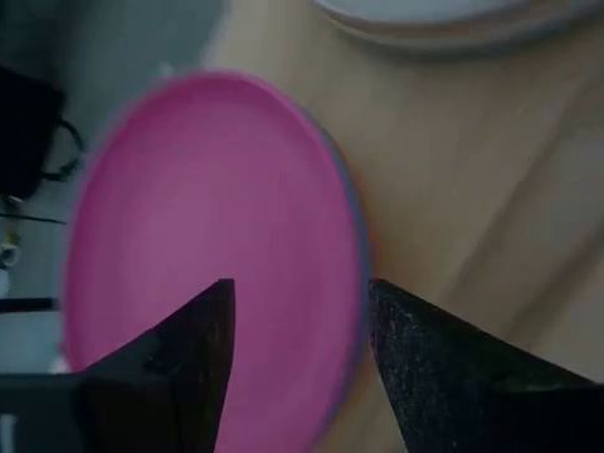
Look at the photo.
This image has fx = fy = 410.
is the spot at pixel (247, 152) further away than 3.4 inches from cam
Yes.
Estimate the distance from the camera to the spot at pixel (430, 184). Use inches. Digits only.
7.0
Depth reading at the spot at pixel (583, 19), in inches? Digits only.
6.3
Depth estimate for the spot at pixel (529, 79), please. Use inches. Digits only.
6.5
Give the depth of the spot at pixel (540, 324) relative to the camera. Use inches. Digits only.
7.6
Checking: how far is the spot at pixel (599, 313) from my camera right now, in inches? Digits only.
7.2
